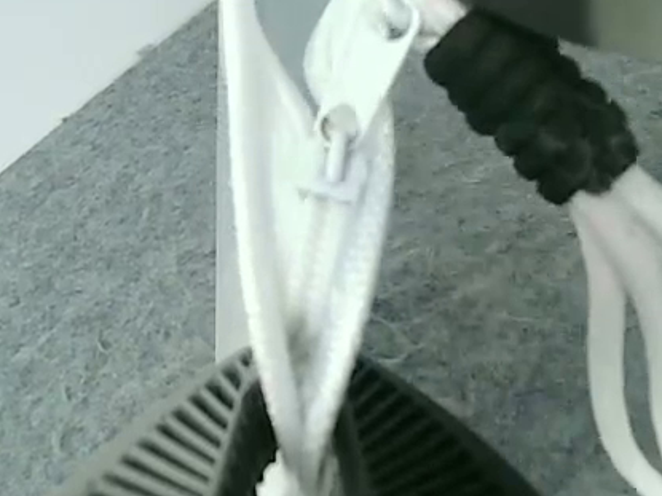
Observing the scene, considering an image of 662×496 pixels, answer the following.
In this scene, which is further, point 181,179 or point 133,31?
point 133,31

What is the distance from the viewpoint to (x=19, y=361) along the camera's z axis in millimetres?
333

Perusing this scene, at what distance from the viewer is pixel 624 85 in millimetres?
291

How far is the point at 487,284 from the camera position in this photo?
26.9 centimetres

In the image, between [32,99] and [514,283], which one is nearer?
[514,283]

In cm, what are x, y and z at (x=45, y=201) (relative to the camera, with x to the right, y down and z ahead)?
(-14.8, -2.4, 38.1)

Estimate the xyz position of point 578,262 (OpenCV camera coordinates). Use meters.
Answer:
(0.091, 0.005, 0.261)

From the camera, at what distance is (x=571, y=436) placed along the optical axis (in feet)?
0.768

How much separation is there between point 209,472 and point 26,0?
390mm

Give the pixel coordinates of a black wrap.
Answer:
(531, 107)

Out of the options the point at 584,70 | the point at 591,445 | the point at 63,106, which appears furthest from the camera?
the point at 63,106

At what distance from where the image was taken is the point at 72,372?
32.0 centimetres

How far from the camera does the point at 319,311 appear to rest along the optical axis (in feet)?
0.354

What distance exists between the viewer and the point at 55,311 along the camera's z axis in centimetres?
34.1

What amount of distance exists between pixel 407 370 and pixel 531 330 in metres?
0.047

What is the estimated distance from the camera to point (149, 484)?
8.6 cm

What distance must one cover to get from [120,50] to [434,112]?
21.6cm

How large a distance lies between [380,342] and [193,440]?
184 mm
